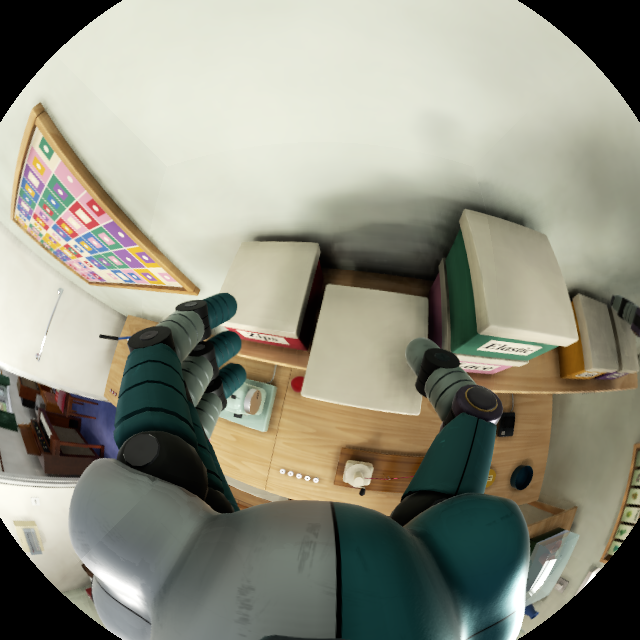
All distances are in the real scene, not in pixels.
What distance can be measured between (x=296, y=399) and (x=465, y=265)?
0.830m

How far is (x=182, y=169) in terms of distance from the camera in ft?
0.729

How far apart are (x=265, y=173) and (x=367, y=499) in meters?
1.024

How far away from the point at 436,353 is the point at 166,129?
0.380 m

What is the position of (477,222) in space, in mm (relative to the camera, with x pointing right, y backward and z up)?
(162, -179, 100)

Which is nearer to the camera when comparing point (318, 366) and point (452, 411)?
point (452, 411)

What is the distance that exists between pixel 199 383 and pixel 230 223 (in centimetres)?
28.1

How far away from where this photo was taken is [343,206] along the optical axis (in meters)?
0.261

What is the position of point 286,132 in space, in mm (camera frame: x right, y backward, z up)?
(-34, -175, 192)

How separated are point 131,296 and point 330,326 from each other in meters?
1.136

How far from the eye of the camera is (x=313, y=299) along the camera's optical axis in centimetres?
33.2

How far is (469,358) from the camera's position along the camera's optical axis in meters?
0.219

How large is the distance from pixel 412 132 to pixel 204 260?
17.94 inches

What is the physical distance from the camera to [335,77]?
113 mm

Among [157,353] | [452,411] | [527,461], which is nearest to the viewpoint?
[157,353]

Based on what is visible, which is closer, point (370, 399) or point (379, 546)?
point (379, 546)

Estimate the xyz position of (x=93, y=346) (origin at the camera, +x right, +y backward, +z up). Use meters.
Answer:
(-1.828, -1.166, -0.214)

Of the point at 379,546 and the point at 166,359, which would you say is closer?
the point at 379,546

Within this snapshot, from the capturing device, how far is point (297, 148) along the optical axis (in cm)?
19.2

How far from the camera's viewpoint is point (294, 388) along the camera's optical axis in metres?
0.877

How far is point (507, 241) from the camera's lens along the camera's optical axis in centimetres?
16.5

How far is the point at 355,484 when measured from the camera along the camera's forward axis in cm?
58.0

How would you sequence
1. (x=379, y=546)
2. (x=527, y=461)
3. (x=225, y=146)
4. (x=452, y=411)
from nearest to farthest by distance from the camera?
(x=379, y=546) < (x=452, y=411) < (x=225, y=146) < (x=527, y=461)
